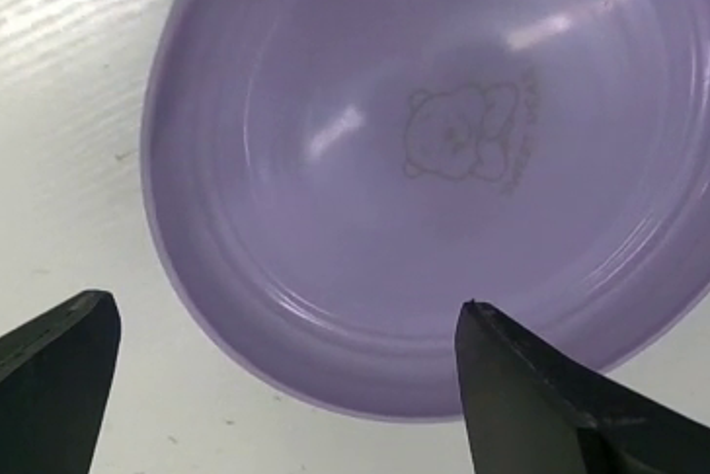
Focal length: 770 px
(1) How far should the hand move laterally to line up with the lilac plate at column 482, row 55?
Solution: Looks like 5.6 centimeters right.
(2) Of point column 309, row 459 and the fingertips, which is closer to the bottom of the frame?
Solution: Point column 309, row 459 is nearer the bottom of the frame than the fingertips.
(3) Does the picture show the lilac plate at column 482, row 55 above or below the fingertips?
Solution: The lilac plate at column 482, row 55 appears above the fingertips in the picture.
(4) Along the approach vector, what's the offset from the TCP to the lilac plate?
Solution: 10.3 centimeters ahead.
